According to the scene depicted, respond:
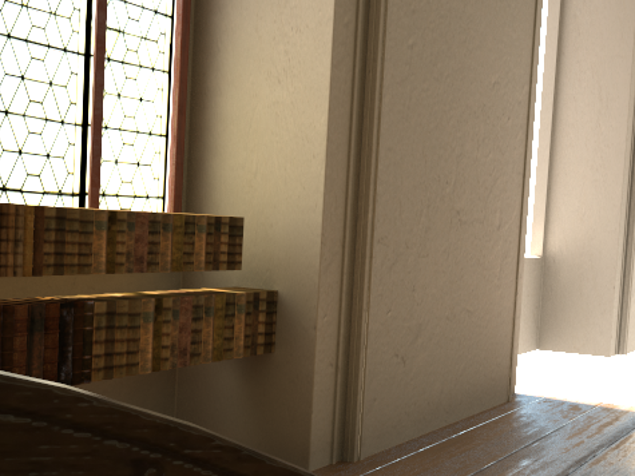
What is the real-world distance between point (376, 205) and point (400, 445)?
5.45ft

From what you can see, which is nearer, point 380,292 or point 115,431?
point 115,431

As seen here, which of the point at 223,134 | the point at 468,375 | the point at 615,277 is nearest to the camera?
the point at 223,134

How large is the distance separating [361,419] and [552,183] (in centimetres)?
766

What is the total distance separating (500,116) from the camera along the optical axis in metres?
9.21

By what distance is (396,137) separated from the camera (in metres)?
7.40

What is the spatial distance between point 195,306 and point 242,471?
5760mm

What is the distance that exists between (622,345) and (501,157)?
5700 mm

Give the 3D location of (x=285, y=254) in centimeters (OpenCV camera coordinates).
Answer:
(-18, 10, 687)

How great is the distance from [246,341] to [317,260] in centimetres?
62

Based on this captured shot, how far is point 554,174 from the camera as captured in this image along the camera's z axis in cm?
1417

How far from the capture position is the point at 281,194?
22.6ft

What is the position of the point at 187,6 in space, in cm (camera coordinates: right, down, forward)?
(-72, -130, 696)

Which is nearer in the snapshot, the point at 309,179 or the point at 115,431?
the point at 115,431

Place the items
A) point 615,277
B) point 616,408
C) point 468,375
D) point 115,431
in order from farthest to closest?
1. point 615,277
2. point 616,408
3. point 468,375
4. point 115,431

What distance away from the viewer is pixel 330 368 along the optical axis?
22.9 feet

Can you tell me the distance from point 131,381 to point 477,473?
2.08 m

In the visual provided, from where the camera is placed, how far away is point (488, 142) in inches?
354

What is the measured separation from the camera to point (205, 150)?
23.3ft

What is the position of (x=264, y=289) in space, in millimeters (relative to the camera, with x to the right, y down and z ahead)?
(-303, 299, 6921)

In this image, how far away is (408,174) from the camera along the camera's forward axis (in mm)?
7615

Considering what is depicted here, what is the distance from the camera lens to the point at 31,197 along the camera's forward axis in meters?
5.96

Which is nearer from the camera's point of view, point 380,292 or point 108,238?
point 108,238
